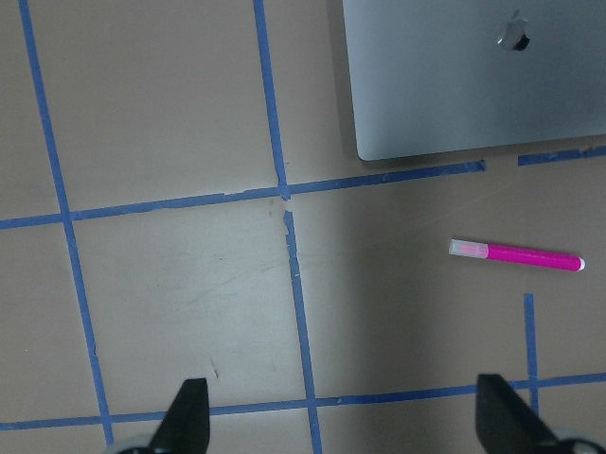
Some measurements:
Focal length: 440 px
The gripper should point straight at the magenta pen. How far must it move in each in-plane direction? 18.4cm to the right and 0.2cm up
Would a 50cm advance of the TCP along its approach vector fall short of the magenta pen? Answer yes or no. no
